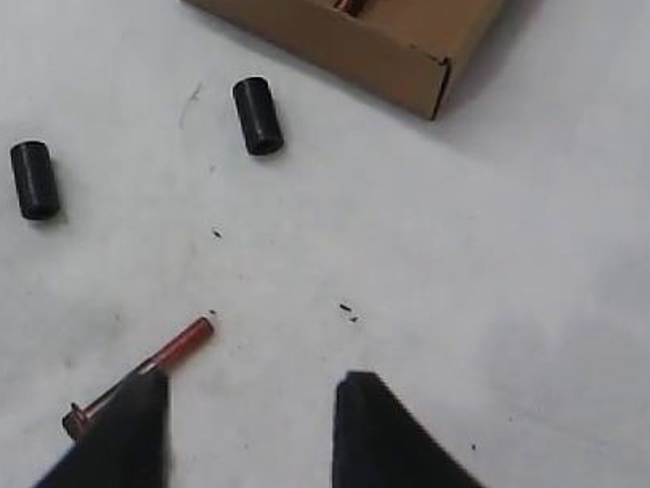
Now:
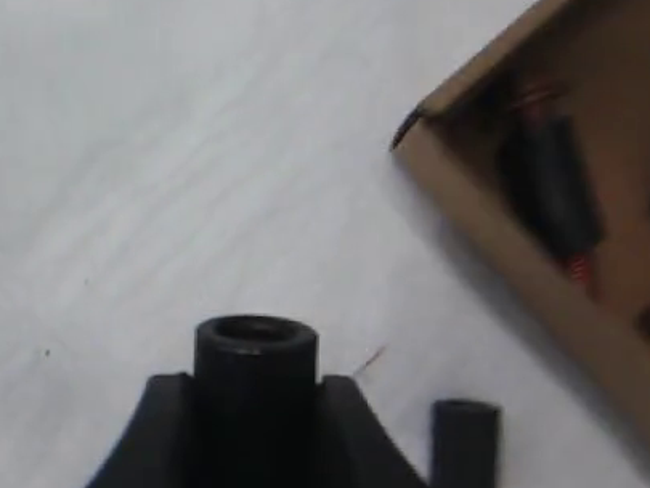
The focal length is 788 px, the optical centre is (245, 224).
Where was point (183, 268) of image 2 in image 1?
[80, 75]
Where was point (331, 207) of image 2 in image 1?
[153, 24]
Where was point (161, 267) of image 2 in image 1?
[68, 78]
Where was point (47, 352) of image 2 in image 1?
[14, 139]
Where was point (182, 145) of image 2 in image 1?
[63, 16]
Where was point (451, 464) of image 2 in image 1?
[248, 114]
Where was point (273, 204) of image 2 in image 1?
[121, 31]
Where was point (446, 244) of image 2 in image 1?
[219, 24]
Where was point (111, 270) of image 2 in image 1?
[40, 87]
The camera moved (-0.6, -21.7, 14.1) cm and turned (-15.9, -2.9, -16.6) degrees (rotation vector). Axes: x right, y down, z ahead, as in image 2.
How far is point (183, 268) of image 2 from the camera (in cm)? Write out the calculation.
Match in image 1: (80, 75)
Lens distortion: small
Corrected for the turn = (80, 75) rotated by (15.9, 2.9, 16.6) degrees = (193, -206)
Shift in y = -206 − 268 = -474 px
Pixels from centre = -206 − 224 = -430 px
Depth = (focal length × move down − pixels from centre × move ahead) ÷ shift = (788 × (-21.7) − (-430) × 14.1) ÷ (-474) = (-17099.6 − (-6063)) ÷ (-474) = -11036.6 ÷ (-474) = 23.3 cm
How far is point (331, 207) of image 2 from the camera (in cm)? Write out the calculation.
Match in image 1: (153, 24)
Lens distortion: small
Corrected for the turn = (153, 24) rotated by (15.9, 2.9, 16.6) degrees = (286, -245)
Shift in y = -245 − 207 = -452 px
Pixels from centre = -245 − 224 = -469 px
Depth = (focal length × move down − pixels from centre × move ahead) ÷ shift = (788 × (-21.7) − (-469) × 14.1) ÷ (-452) = (-17099.6 − (-6612.9)) ÷ (-452) = -10486.7 ÷ (-452) = 23.2 cm
